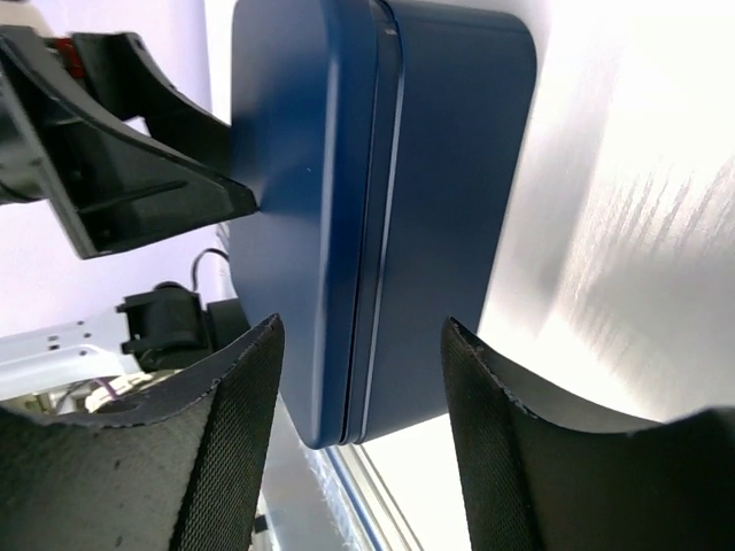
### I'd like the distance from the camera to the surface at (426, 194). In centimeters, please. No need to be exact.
15cm

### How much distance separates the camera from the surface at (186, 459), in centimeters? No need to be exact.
7cm

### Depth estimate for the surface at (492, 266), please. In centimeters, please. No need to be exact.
17cm

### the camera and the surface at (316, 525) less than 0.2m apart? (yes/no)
no

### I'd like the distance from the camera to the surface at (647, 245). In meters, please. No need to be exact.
0.12m

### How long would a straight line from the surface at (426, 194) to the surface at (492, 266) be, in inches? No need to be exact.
2in

